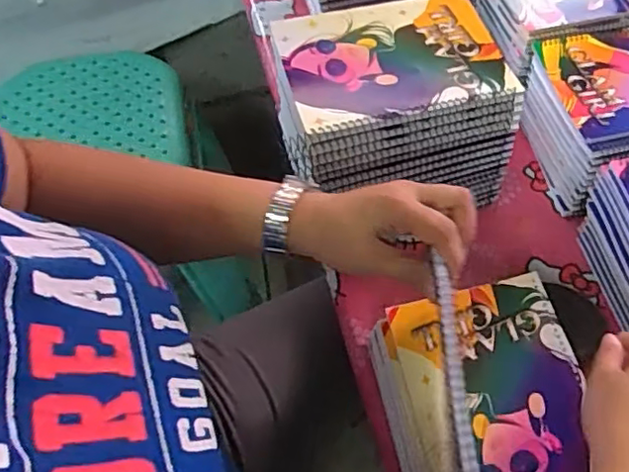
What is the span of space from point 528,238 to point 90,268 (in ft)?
1.461

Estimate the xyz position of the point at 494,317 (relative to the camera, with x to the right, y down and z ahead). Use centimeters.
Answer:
(16.6, 7.2, 52.4)

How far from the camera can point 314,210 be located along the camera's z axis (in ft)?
1.392

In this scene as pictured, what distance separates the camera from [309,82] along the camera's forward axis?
0.528 metres

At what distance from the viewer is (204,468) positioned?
317 millimetres

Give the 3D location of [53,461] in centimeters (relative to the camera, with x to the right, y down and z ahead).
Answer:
(-9.5, 8.4, 26.5)

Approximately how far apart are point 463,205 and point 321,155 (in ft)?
0.489

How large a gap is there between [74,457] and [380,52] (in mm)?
405

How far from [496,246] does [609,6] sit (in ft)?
1.057

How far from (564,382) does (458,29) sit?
0.339m

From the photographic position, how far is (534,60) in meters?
0.612

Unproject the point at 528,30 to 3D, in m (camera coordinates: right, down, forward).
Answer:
(0.244, -0.234, 0.627)

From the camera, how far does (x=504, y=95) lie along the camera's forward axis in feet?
1.651

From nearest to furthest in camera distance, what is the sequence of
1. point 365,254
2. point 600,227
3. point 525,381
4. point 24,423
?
1. point 24,423
2. point 365,254
3. point 525,381
4. point 600,227

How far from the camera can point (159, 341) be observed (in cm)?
33.5

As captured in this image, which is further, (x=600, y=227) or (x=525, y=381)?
(x=600, y=227)

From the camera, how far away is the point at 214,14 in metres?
1.135

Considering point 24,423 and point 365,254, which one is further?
point 365,254

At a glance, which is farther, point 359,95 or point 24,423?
point 359,95

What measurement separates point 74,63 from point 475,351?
781 millimetres

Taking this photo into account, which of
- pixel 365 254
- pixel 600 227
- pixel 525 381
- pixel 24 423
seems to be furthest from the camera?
pixel 600 227

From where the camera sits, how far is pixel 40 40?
1072mm

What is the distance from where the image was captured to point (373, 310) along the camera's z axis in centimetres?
59.0
